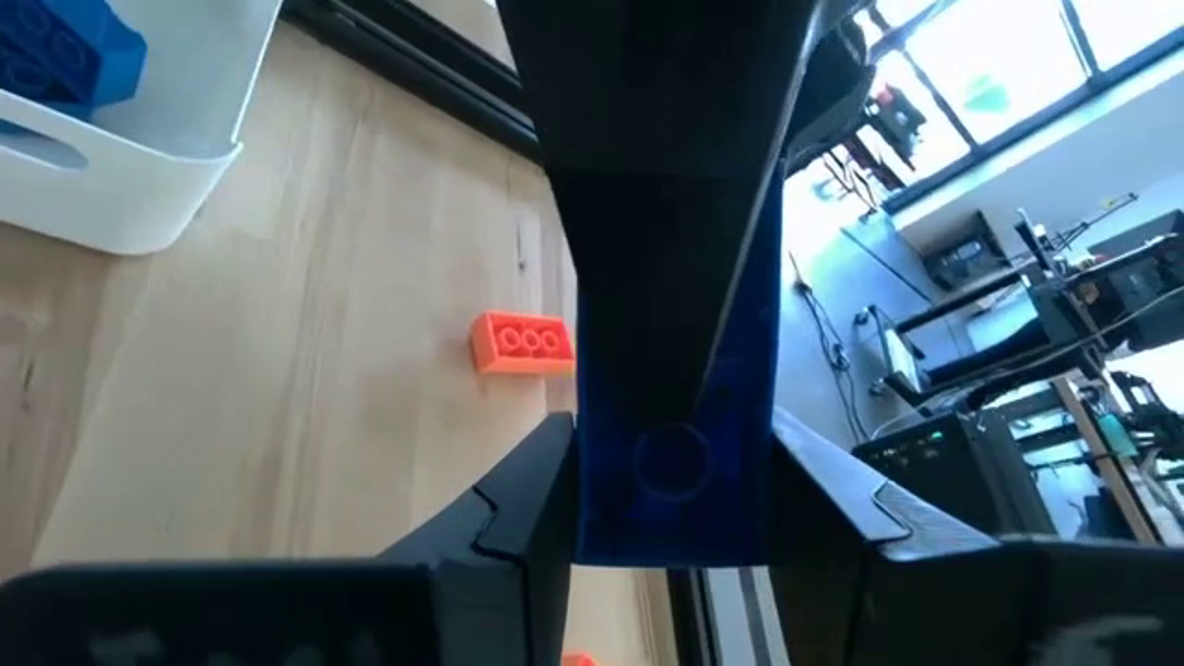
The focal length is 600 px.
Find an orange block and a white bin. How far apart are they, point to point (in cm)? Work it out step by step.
Orange block: pixel (520, 341), depth ≈ 37.4 cm
White bin: pixel (108, 182), depth ≈ 22.0 cm
Difference across the image ≈ 14.6 cm
Depth difference = 37.4 - 22.0 = 15.4 cm
Total distance = sqrt(difference across the image^2 + depth difference^2) = sqrt(14.6^2 + 15.4^2) = 21.2 cm
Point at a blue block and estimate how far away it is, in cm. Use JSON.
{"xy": [71, 36], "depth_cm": 23.1}
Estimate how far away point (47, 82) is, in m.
0.240
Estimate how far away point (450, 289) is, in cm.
38.4
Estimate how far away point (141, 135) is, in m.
0.284
